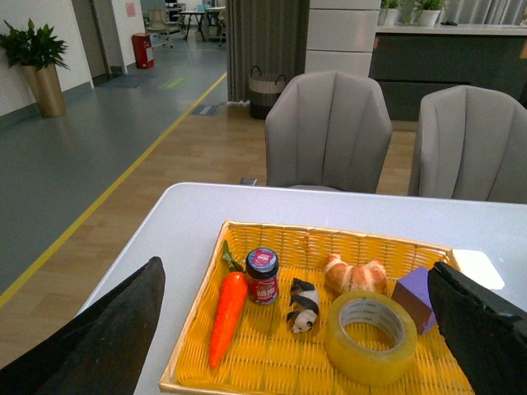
**Which side of the photo is the tape not on, left or right?**
left

**When the tape is dragged toward the photo's centre, which side of it leads, left or right?**
left

